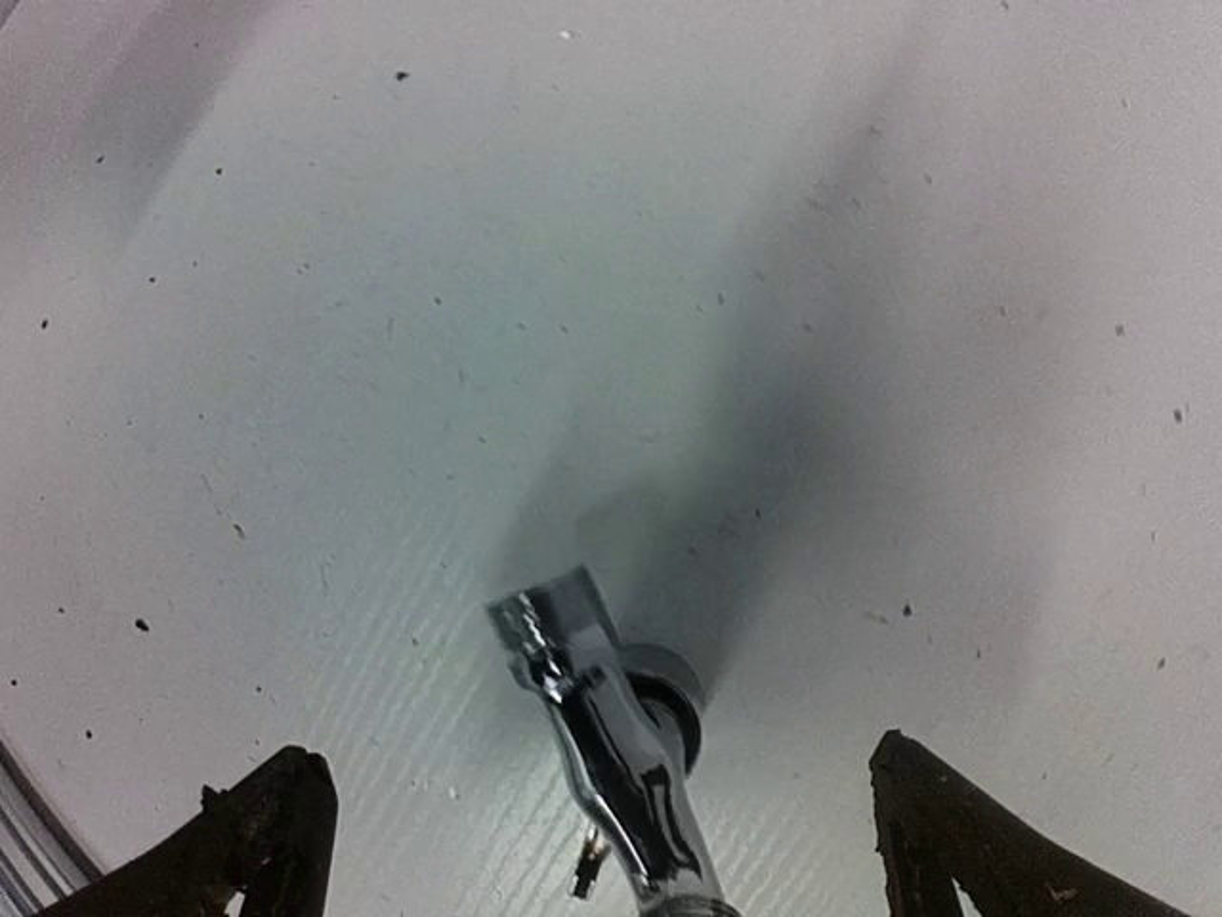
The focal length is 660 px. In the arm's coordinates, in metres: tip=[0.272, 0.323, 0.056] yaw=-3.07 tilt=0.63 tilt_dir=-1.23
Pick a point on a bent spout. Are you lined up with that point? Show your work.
Bent spout: at (608, 734)
Going straight down, the gripper lands at: (622, 767)
Error right in the picture ≈ -0.003 m
Error up in the picture ≈ 0.006 m
Picture right, in the arm's axes = (cos(yaw), sin(yaw)) = (cos(-3.07), sin(-3.07)) = (-0.997, -0.072)
Picture up, in the arm's axes = (-sin(yaw), cos(yaw)) = (0.072, -0.997)
Move = error right × picture right + error up × picture up = -0.003 × (-0.997, -0.072) + 0.006 × (0.072, -0.997) = (0.003, -0.006) m
Goal = tip + move = (0.272, 0.323) + (0.003, -0.006) = (0.275, 0.317) m
Length of the move = √(0.003² + (-0.006)²) = 0.007 m
Lined up (within 0.02 m)? 0.007 < 0.02, so yes
